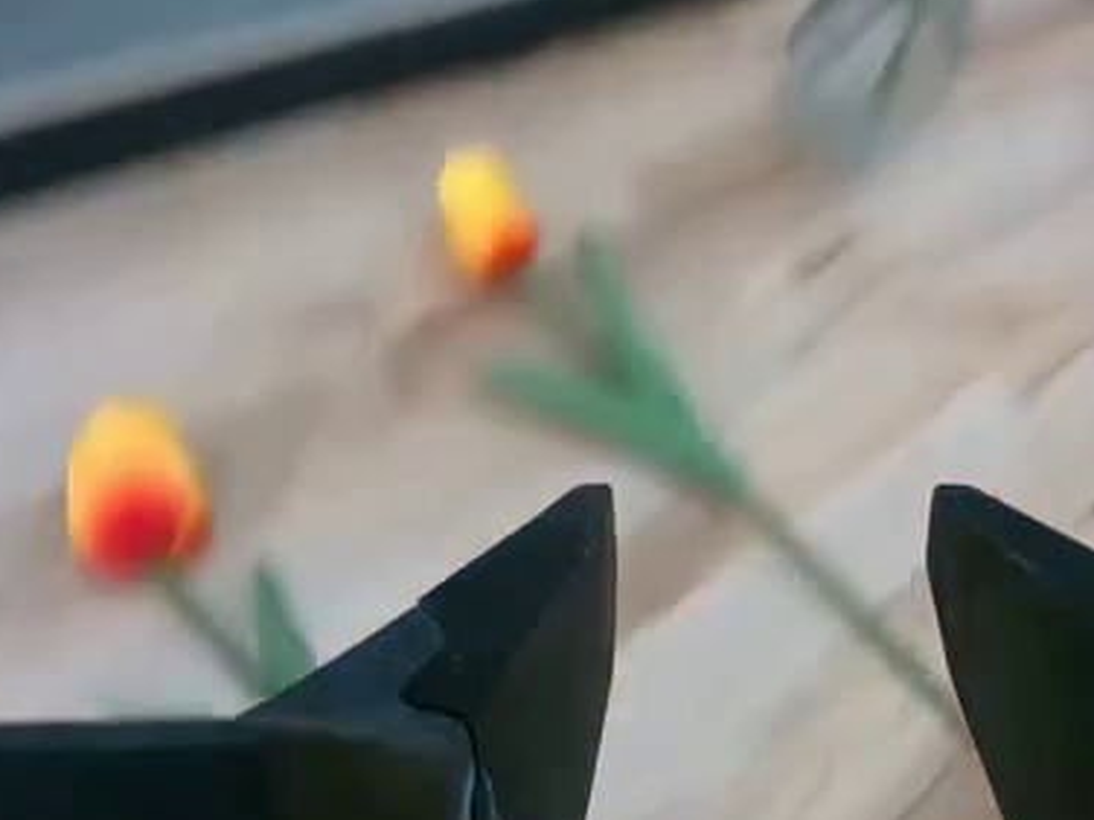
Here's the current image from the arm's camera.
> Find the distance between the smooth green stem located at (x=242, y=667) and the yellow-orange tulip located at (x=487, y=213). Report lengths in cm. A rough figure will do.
16
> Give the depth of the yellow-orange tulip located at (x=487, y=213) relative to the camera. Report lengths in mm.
329
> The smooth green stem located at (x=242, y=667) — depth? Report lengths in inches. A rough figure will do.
10
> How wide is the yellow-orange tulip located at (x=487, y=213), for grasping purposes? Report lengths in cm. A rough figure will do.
3
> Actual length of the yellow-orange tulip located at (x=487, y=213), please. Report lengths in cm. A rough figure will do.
5
